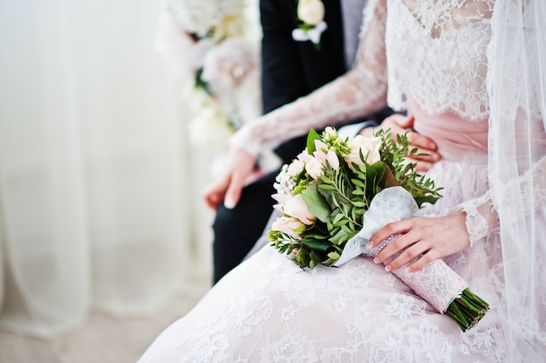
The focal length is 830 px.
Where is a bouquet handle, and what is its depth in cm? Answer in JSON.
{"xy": [423, 279], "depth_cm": 131.6}
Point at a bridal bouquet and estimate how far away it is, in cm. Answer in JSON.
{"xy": [358, 209], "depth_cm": 132.5}
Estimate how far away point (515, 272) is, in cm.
131.3
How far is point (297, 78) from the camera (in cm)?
197.7
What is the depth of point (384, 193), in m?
1.329
